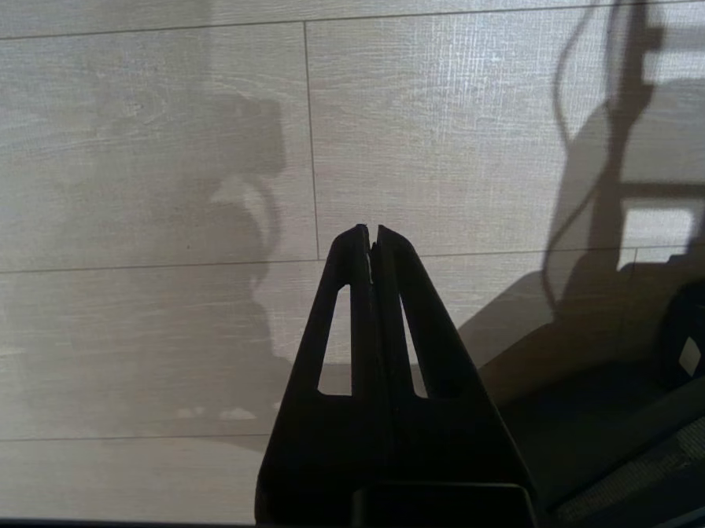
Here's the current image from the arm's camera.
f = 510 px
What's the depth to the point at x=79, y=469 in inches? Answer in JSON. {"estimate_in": 21.6}
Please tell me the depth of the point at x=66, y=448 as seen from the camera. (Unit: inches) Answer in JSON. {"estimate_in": 21.1}
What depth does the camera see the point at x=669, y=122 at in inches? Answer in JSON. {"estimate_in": 16.5}
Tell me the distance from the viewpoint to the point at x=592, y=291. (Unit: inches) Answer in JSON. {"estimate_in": 18.8}
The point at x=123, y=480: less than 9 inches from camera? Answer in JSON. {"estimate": false}
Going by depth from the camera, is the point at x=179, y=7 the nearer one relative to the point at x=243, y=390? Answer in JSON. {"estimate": true}
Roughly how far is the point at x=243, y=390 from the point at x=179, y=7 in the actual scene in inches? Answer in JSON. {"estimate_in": 13.7}
